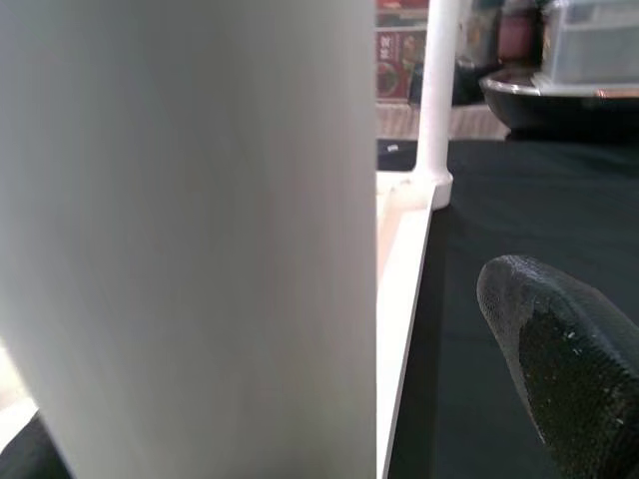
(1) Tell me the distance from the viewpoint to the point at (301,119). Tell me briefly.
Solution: The camera is separated from the point at (301,119) by 6.1cm.
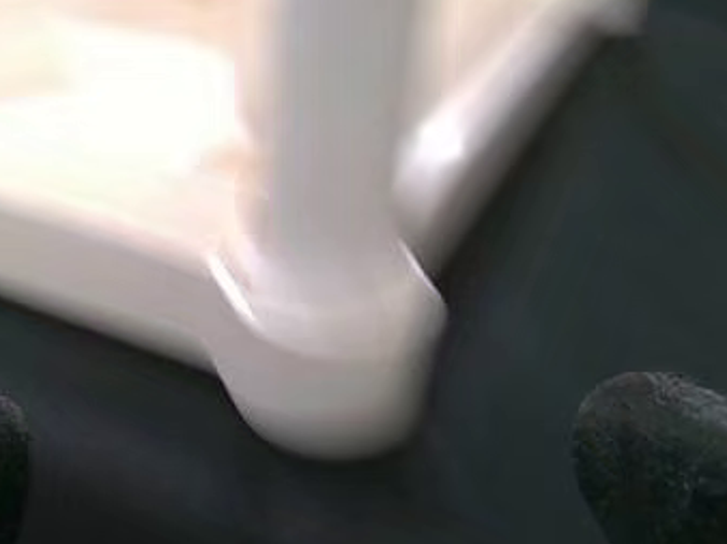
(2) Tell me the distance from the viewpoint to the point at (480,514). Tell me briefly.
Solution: The camera is separated from the point at (480,514) by 19.2cm.
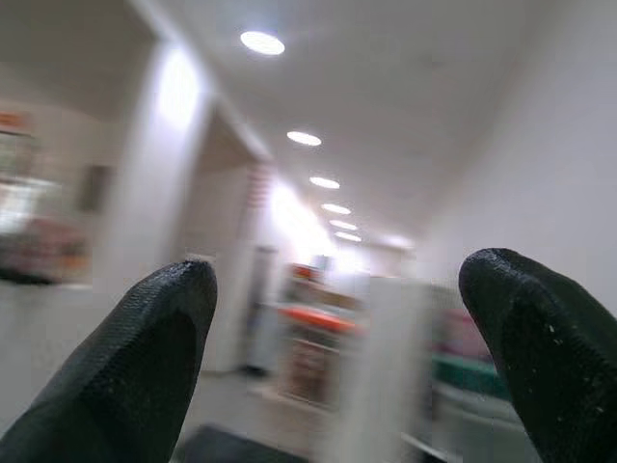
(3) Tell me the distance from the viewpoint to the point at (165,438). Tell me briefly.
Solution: The camera is separated from the point at (165,438) by 7.2cm.
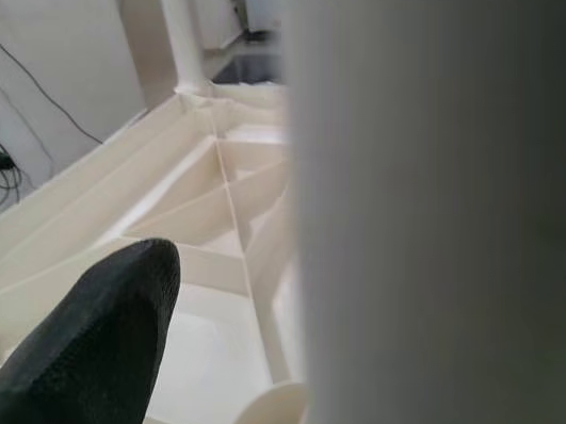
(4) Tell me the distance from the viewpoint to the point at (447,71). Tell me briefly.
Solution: The camera is separated from the point at (447,71) by 11.3cm.
